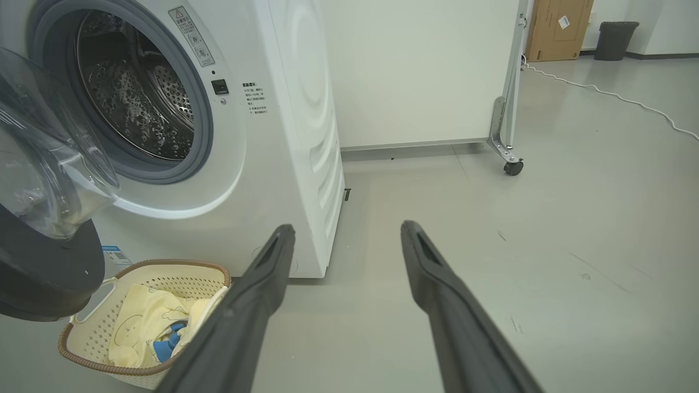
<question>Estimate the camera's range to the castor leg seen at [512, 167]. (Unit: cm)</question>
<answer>96 cm.</answer>
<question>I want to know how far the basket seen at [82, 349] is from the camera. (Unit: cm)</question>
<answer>48 cm.</answer>
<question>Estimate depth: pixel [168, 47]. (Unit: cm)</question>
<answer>40 cm.</answer>
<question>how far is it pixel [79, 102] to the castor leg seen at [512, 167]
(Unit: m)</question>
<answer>1.19 m.</answer>
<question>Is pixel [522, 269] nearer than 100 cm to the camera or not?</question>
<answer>Yes.</answer>
